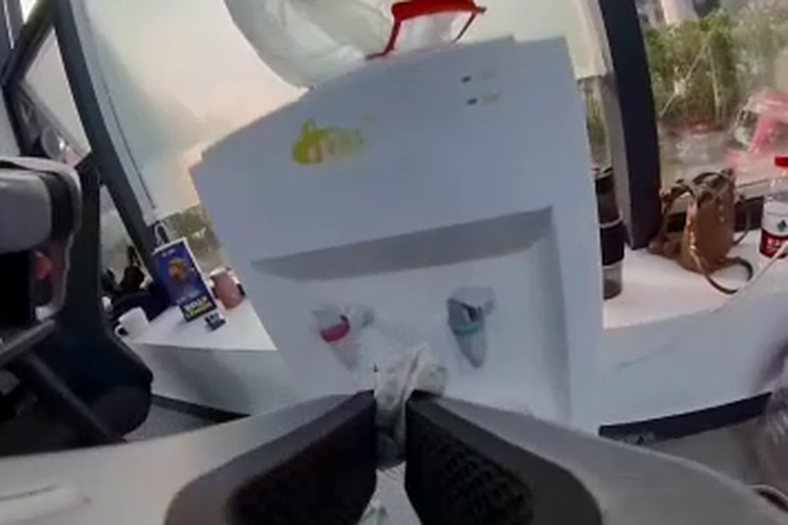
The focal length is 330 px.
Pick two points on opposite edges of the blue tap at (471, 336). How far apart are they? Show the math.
Real size ≈ 5.8 cm
Edge pixels: (471, 289), (471, 366)
Size in the image = 366 − 289 = 77 px
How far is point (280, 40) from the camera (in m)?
0.244
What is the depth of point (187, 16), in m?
0.839
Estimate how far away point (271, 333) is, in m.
0.319
